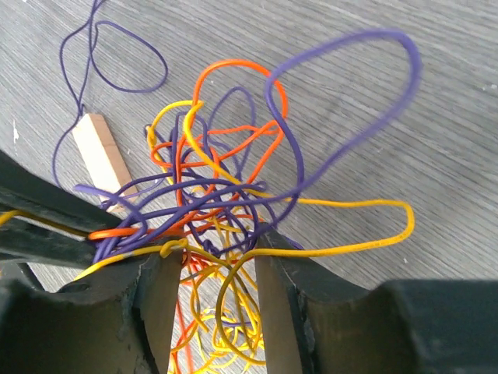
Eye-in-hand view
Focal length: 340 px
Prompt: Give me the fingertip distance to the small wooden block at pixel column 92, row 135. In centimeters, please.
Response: 15.1 centimeters

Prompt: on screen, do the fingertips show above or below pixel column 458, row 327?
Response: above

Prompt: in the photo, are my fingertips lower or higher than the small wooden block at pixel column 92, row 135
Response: lower

